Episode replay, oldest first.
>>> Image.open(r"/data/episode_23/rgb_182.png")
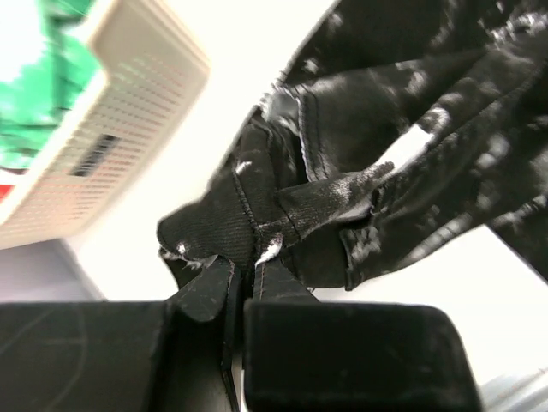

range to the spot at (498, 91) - 10.1 in
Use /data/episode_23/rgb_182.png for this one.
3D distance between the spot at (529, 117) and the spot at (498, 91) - 3.6 in
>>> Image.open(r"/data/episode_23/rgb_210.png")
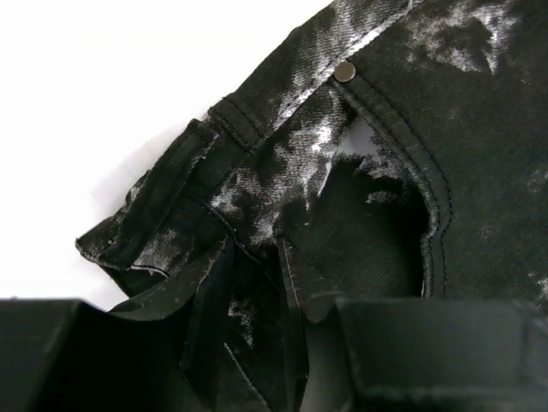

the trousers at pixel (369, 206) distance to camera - 5.6 in
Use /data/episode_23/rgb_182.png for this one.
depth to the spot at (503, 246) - 13.7 in
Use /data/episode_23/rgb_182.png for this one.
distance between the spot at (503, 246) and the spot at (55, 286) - 22.8 in
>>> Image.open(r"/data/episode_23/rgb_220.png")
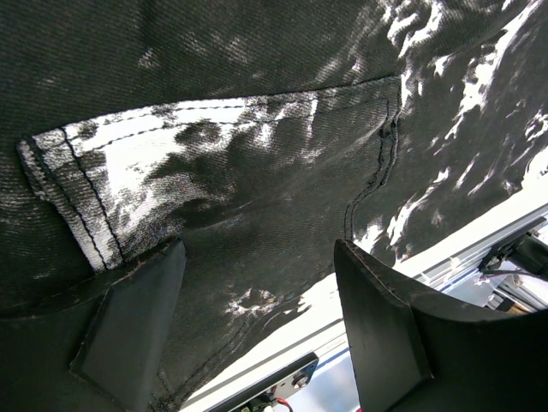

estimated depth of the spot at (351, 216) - 8.3 in
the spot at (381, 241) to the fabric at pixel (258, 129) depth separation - 4.9 in
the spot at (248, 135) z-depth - 5.1 in
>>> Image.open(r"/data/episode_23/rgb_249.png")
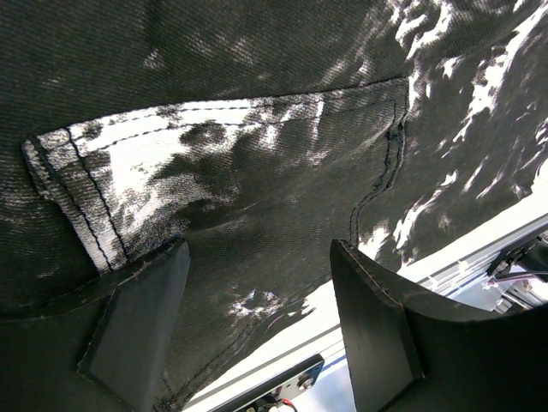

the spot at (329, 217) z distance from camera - 7.8 in
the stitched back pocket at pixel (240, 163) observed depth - 5.1 in
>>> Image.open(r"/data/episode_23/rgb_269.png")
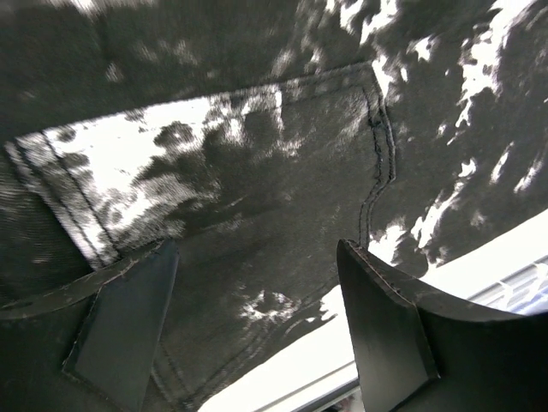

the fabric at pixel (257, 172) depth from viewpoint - 6.1 in
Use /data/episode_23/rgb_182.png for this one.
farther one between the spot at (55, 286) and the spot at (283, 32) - the spot at (55, 286)
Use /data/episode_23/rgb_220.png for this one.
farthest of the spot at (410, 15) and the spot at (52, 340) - the spot at (410, 15)
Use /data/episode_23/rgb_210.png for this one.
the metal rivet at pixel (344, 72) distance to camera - 4.8 in
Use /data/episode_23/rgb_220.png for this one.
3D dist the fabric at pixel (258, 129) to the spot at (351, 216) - 4.1 in
